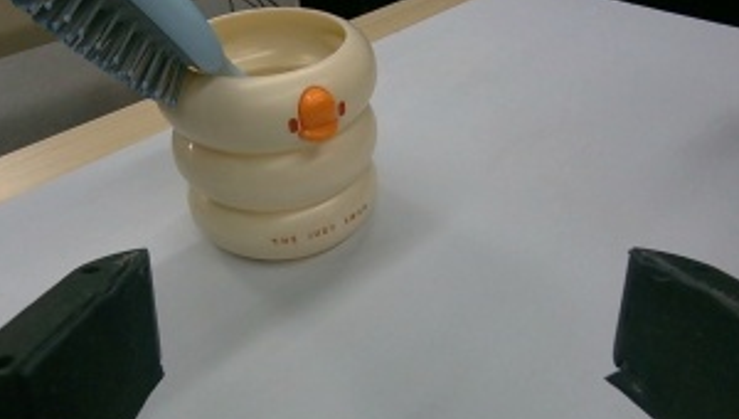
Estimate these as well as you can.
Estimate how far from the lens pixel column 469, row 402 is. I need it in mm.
213 millimeters.
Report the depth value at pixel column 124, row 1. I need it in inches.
6.9 inches.
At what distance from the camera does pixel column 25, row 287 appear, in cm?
26.3 centimeters.
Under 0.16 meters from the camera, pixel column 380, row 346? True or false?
False.
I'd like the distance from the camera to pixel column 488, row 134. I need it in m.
0.373 meters.
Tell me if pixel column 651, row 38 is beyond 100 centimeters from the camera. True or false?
False.
